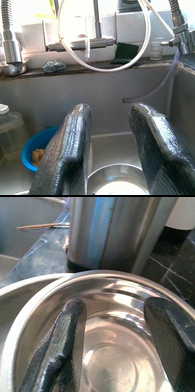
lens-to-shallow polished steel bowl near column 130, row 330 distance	14.9 cm.
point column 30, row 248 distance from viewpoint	22.9 cm.
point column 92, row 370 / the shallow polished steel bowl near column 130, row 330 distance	4.8 cm.
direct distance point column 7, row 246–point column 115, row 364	51.5 cm.
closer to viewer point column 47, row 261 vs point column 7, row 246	Point column 47, row 261.
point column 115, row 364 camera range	13.5 cm.
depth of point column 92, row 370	13.0 cm.
